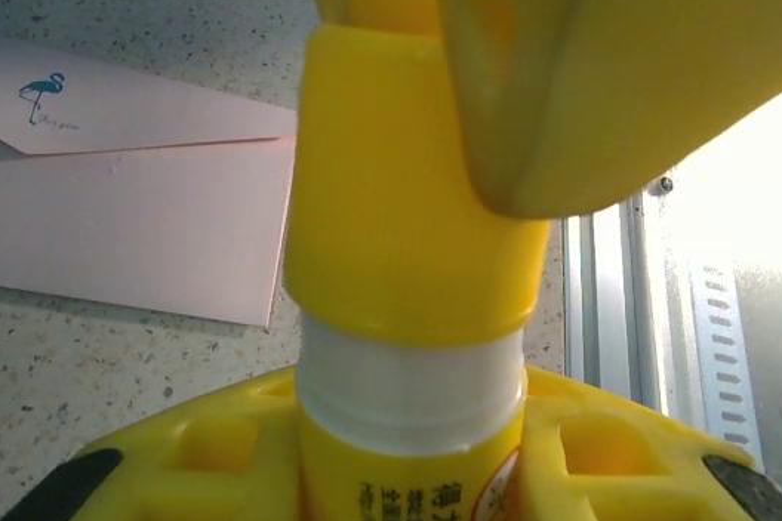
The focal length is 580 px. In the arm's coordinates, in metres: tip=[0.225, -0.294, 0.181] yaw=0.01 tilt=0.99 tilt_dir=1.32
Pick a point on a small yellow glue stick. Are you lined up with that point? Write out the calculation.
Small yellow glue stick: at (408, 412)
Spot straight below the gripper: (257, 435)
Offset right in the image ≈ -0.015 m, after correcting for the viewing angle (in raw pixels, the point is right of the landing spot)
Offset up in the image ≈ -0.006 m, after correcting for the viewing angle (in raw pixels, the point is above the landing spot)
Image right, in the arm's axes = (cos(yaw), sin(yaw)) = (cos(0.01), sin(0.01)) = (1.000, 0.010)
Image up, in the arm's axes = (-sin(yaw), cos(yaw)) = (-0.010, 1.000)
Move = offset right · image right + offset up · image up = -0.015 · (1.000, 0.010) + (-0.006) · (-0.010, 1.000) = (-0.015, -0.006) m
Target = tip + move = (0.225, -0.294) + (-0.015, -0.006) = (0.210, -0.300) m
Distance to move = √((-0.015)² + (-0.006)²) = 0.016 m
Lined up (within 0.02 m)? 0.016 < 0.02, so yes
